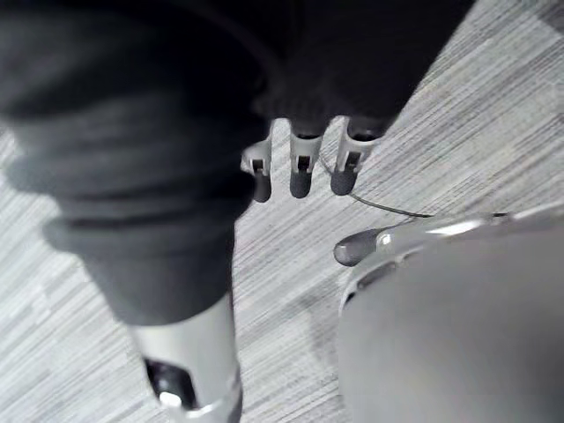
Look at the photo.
Can you tell if point 445,285 is closer to the camera than point 128,194? Return a boolean.
False

How much further from the camera does point 530,173 appear to be than point 401,91?
15.8 inches

Which of these is closer to the viewer: point 353,71 or point 154,83?
Point 154,83

Point 353,71 is how far from point 257,129?
1.2 inches

how far away is point 401,91 from point 530,173
23.2 inches

How far is point 257,129 from where the picture was taken?
2.5 inches

Not the pixel distance, the real one: how far is point 445,285 from point 154,83?
7.6 inches

